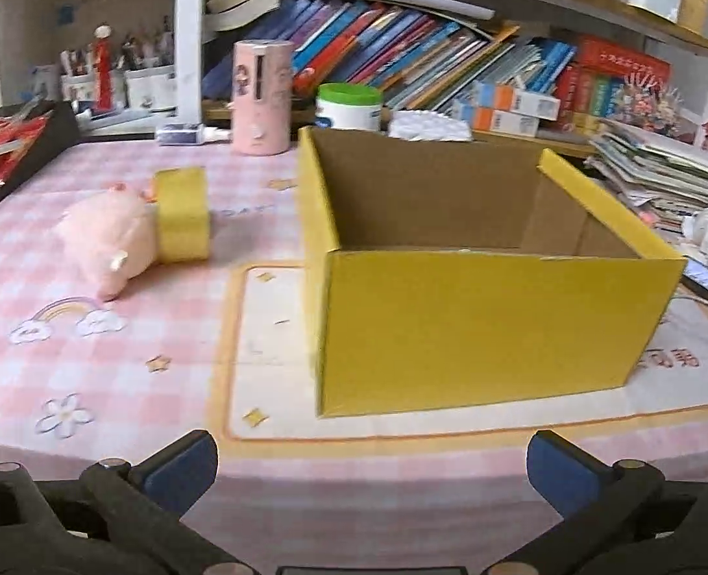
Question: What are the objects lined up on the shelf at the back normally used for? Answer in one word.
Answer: Reading

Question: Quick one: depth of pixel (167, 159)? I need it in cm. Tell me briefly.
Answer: Pixel (167, 159) sits about 63.6 centimeters away.

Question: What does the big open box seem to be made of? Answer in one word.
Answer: Cardboard

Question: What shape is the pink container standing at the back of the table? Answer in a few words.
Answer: A tall cylinder

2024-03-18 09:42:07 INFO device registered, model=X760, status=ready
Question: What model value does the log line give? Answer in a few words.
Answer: X760

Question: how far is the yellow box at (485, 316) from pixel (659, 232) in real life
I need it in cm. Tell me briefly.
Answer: Somewhere around 52.3 centimeters.

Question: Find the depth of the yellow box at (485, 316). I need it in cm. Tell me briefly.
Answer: Somewhere near 26.2 centimeters.

